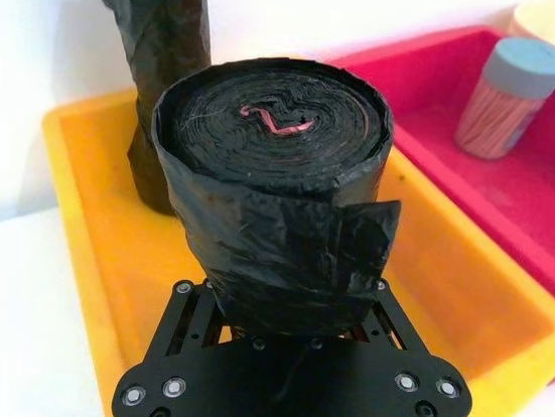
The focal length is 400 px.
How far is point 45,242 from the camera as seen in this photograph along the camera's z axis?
25.8 cm

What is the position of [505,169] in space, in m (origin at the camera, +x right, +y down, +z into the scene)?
(0.187, -0.032, 0.331)

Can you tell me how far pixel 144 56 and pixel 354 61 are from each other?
0.170 m

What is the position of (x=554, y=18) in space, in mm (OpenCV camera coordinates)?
(275, -189, 403)

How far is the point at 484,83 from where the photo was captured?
11.98 inches

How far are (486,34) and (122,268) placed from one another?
0.348m

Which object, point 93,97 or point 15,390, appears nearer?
point 15,390

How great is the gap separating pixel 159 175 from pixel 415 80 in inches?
9.20

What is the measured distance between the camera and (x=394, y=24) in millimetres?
318

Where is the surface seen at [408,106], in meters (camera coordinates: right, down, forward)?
(0.119, -0.093, 0.367)

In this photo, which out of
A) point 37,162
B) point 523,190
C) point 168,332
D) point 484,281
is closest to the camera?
point 168,332

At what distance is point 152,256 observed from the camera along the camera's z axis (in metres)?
0.255

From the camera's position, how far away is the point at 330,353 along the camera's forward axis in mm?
105

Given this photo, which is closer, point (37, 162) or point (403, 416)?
point (403, 416)

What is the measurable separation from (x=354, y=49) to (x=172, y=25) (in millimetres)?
174

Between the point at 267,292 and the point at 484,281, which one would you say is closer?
the point at 267,292

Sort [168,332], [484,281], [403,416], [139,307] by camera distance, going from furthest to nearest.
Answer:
[139,307]
[484,281]
[168,332]
[403,416]

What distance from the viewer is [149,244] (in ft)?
0.858

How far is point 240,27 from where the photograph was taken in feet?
0.824

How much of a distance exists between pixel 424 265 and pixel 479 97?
0.169 metres

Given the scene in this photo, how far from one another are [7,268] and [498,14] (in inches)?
17.90

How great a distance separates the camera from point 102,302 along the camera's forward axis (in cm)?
15.9

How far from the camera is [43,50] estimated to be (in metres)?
0.220
